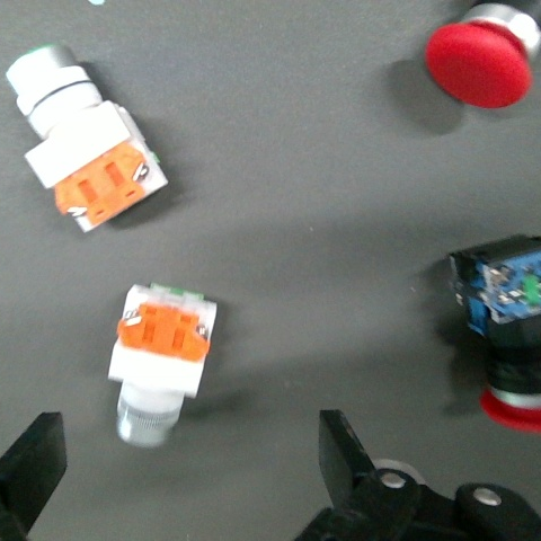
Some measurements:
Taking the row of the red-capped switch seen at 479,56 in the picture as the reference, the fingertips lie below it.
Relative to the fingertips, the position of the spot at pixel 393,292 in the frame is higher.
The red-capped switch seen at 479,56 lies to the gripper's right.
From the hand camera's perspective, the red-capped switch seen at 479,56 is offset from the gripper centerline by 14 cm up.
